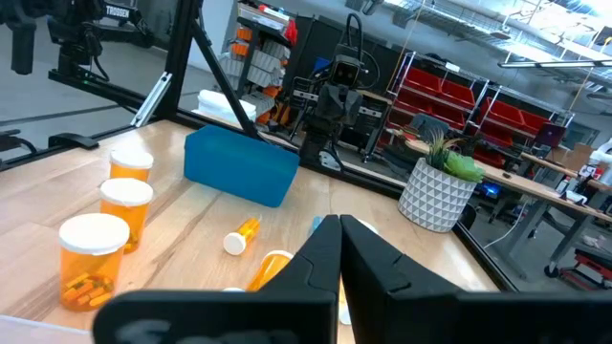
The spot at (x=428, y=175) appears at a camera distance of 2.1 feet.
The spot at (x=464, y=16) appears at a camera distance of 14.3 feet.
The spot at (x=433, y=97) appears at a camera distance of 12.6 feet.
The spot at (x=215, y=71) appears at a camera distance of 2.3 feet.
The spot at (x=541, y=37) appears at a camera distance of 13.7 feet.
